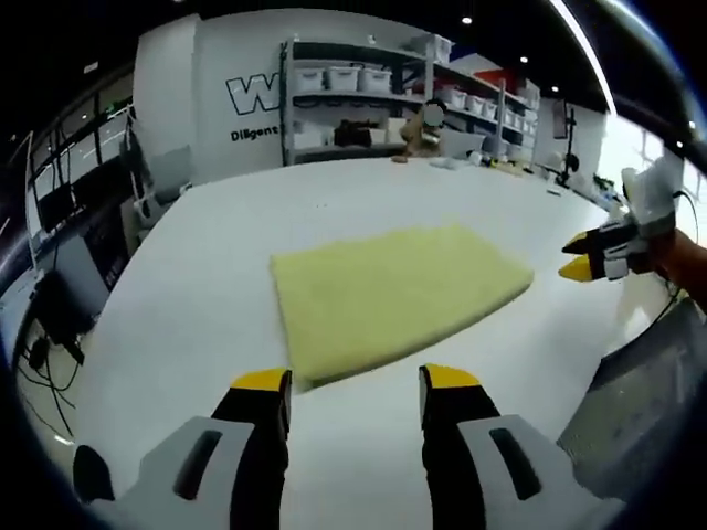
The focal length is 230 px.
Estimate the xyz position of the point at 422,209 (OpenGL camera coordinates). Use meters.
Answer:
(0.151, 0.132, -0.526)

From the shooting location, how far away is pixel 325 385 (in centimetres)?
18.5

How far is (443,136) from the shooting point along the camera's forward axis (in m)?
1.29

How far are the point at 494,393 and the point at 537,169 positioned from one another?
2.15 meters

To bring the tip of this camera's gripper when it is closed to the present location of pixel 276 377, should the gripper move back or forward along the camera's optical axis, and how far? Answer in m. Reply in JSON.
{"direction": "back", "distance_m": 0.035}

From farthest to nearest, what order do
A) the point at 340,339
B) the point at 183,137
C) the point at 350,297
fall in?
the point at 183,137 → the point at 350,297 → the point at 340,339

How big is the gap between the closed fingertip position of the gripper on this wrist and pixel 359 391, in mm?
81

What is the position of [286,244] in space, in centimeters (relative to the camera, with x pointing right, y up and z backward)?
(-12.1, 3.5, -38.2)

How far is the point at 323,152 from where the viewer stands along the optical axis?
7.258 feet

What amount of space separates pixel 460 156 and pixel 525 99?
3956 millimetres

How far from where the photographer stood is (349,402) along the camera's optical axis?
0.17 metres

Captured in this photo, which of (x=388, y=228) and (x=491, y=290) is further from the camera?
(x=388, y=228)

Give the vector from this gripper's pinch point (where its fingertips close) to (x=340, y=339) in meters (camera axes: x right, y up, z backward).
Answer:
(-0.015, -0.022, -0.097)

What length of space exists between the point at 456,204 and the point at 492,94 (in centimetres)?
375.6

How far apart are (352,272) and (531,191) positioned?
41.92 inches

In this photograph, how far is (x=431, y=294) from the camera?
0.28 meters

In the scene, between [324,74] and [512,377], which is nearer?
[512,377]

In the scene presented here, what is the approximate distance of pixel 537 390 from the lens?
0.16m

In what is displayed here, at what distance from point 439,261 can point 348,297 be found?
0.515ft

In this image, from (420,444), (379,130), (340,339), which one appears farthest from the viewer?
(379,130)

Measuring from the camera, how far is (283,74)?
1.81 meters

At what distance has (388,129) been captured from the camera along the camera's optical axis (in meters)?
2.18

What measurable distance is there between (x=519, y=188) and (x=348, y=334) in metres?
1.09

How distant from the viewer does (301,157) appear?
2121 mm

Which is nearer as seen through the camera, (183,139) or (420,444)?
(420,444)

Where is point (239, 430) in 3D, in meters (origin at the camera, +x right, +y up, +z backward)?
(-0.037, -0.051, -0.052)

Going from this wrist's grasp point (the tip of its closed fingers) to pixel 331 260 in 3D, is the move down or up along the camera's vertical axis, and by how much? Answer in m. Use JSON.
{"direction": "up", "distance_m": 0.058}
